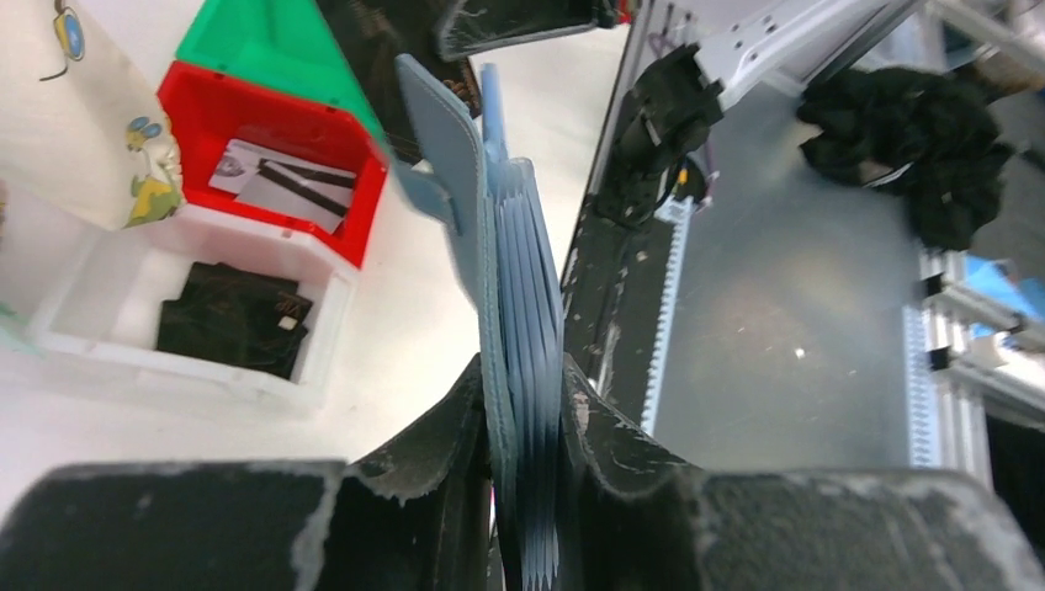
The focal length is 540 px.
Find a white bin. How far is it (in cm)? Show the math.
Location: (96, 319)
Endpoints: (167, 401), (214, 212)
Span in the image = √((214 - 167)² + (401 - 212)²) = 195 px
Physical span ≈ 15.0 cm
Distance from the camera = focal length · physical span / span in the image = 540 · 15.0 / 195 = 41.5 cm
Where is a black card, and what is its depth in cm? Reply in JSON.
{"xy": [382, 30], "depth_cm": 20.6}
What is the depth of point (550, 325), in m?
0.113
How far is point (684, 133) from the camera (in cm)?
53.1
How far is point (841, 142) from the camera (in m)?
0.723
